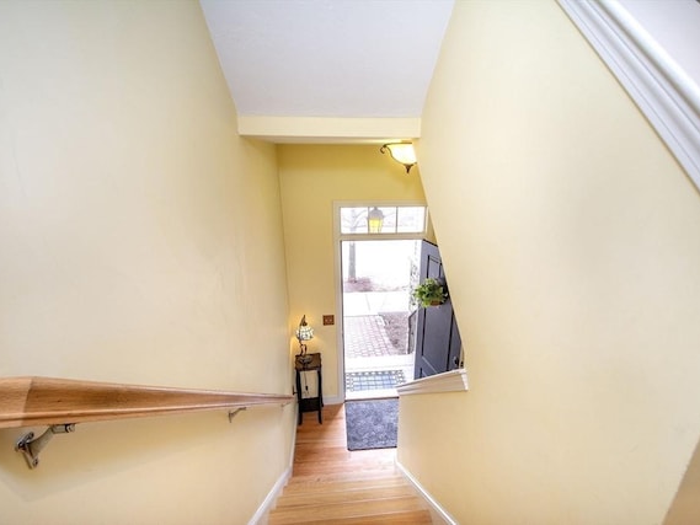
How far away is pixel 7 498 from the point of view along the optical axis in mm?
528

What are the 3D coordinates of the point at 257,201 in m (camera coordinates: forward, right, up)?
(2.24, -0.61, 0.41)

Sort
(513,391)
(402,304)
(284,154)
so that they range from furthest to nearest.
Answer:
(402,304)
(284,154)
(513,391)

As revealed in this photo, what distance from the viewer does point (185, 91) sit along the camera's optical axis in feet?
3.80

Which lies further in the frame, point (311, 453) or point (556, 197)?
point (311, 453)

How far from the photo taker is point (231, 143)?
1.67 m

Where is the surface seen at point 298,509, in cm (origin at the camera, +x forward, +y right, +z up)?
(220, -34, -163)

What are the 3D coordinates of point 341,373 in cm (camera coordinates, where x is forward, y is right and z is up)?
(425, -10, -142)

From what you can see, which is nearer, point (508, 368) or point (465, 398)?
point (508, 368)

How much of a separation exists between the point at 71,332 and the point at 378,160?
10.4 ft

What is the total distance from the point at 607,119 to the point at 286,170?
3100 mm

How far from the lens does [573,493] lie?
0.77 meters

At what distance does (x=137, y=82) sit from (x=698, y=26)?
1183mm

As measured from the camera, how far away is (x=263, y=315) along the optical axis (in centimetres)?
235

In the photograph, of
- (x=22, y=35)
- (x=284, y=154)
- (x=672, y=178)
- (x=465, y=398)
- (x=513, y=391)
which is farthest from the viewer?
(x=284, y=154)

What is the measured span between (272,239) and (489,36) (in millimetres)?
2198

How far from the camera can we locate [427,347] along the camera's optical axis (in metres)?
3.72

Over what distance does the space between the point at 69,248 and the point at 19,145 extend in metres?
0.19

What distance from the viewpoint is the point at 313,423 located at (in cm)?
403

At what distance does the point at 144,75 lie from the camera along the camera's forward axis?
0.92m

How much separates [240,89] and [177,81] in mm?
584

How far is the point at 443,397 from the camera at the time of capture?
1731 mm

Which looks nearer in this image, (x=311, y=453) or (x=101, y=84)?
(x=101, y=84)
